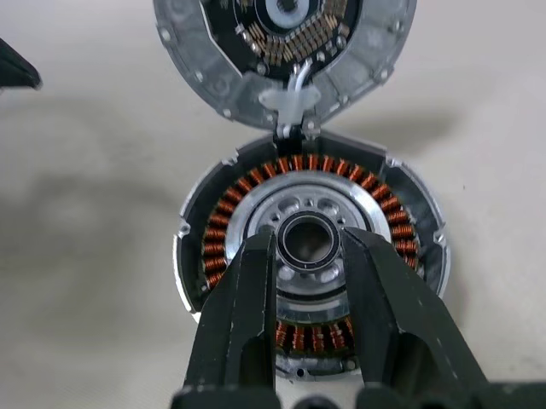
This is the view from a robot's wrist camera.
How far does the motor housing located at column 311, row 265 lie from the point of view of this shot?
Roughly 111 mm.

How far off is the surface at column 418, row 192 from the motor housing located at column 311, row 265?
That's roughly 49 mm.

Estimate the distance between the camera and the surface at column 283, row 23.
Estimated at 121 mm.

